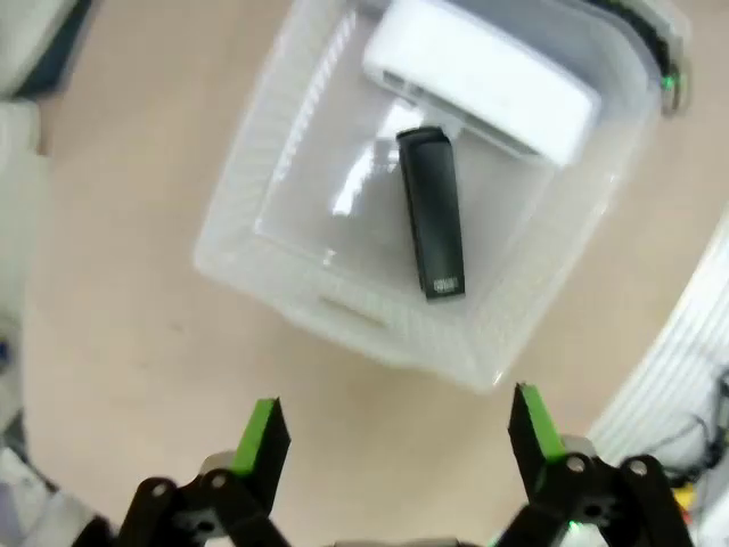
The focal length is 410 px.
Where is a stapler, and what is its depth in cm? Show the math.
Location: (433, 228)
Endpoints: (422, 128), (446, 297)
Apparent span = √((446 - 422)² + (297 - 128)²) = 171 px
True span ≈ 11.8 cm
Depth = focal length · true span / apparent span = 410 · 11.8 / 171 = 28.3 cm
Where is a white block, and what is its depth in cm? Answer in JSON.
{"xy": [484, 74], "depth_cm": 20.4}
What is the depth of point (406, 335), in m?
0.277
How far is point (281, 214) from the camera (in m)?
0.309
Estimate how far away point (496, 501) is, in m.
0.395
